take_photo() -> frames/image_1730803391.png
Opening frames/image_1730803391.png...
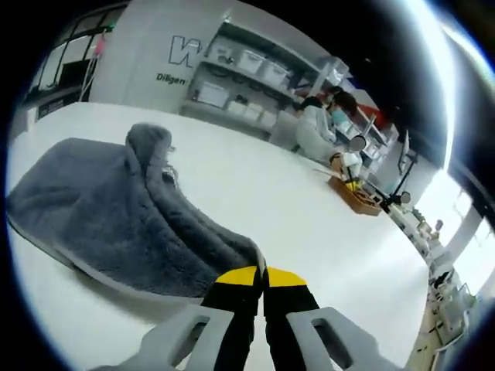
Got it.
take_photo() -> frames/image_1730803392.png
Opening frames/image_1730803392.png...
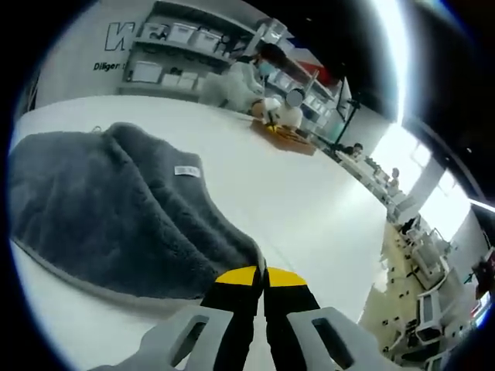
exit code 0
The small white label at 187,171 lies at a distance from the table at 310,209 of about 294 millimeters.
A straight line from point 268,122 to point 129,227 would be 773 millimeters long.
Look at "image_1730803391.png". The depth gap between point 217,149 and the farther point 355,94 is 2144 millimeters.
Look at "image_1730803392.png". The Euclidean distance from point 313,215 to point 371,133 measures 5819 millimeters.
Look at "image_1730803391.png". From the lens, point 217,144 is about 578 millimeters away.
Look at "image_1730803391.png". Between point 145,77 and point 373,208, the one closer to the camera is point 373,208.
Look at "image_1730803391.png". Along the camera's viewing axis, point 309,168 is 901 millimeters out.
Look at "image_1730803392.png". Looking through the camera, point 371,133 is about 4291 millimeters away.
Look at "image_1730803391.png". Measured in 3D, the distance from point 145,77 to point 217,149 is 2280 millimeters.
